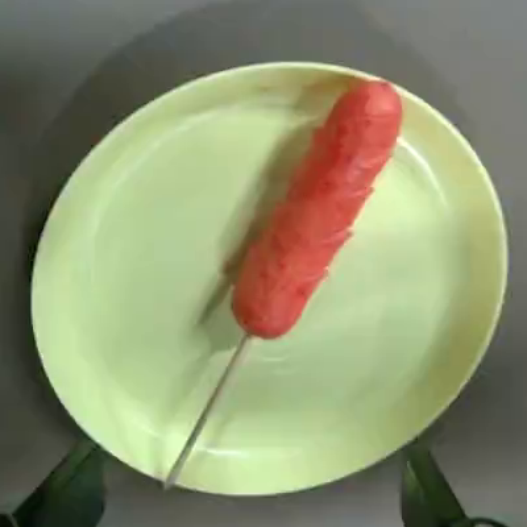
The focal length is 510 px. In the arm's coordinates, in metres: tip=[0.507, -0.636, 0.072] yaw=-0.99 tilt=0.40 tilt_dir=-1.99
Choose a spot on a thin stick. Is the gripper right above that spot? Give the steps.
Thin stick: at (207, 410)
Where the gripper would land: (231, 346)
Gap right in the image ≈ -0.012 m
Gap up in the image ≈ -0.028 m
Image right, in the arm's axes = (cos(yaw), sin(yaw)) = (cos(-0.99), sin(-0.99)) = (0.549, -0.836)
Image up, in the arm's axes = (-sin(yaw), cos(yaw)) = (0.836, 0.549)
Move = gap right × image right + gap up × image up = -0.012 × (0.549, -0.836) + (-0.028) × (0.836, 0.549) = (-0.030, -0.005) m
Target = tip + move = (0.507, -0.636) + (-0.030, -0.005) = (0.477, -0.641) m
Distance to move = √((-0.030)² + (-0.005)²) = 0.030 m
Lined up (within 0.02 m)? 0.030 ≥ 0.02, so no
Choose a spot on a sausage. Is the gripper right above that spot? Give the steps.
Sausage: at (320, 211)
Where the gripper would land: (231, 346)
Gap right in the image ≈ 0.029 m
Gap up in the image ≈ 0.063 m
Image right, in the arm's axes = (cos(yaw), sin(yaw)) = (cos(-0.99), sin(-0.99)) = (0.549, -0.836)
Image up, in the arm's axes = (-sin(yaw), cos(yaw)) = (0.836, 0.549)
Move = gap right × image right + gap up × image up = 0.029 × (0.549, -0.836) + 0.063 × (0.836, 0.549) = (0.069, 0.010) m
Target = tip + move = (0.507, -0.636) + (0.069, 0.010) = (0.576, -0.626) m
Distance to move = √(0.069² + 0.010²) = 0.070 m
Lined up (within 0.02 m)? 0.070 ≥ 0.02, so no
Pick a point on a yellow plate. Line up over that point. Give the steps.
Yellow plate: at (135, 283)
Where the gripper would land: (231, 346)
Gap right in the image ≈ -0.034 m
Gap up in the image ≈ 0.032 m
Image right, in the arm's axes = (cos(yaw), sin(yaw)) = (cos(-0.99), sin(-0.99)) = (0.549, -0.836)
Image up, in the arm's axes = (-sin(yaw), cos(yaw)) = (0.836, 0.549)
Move = gap right × image right + gap up × image up = -0.034 × (0.549, -0.836) + 0.032 × (0.836, 0.549) = (0.008, 0.046) m
Target = tip + move = (0.507, -0.636) + (0.008, 0.046) = (0.515, -0.590) m
Distance to move = √(0.008² + 0.046²) = 0.047 m
Already lined up (within 0.02 m)? 0.047 ≥ 0.02, so no
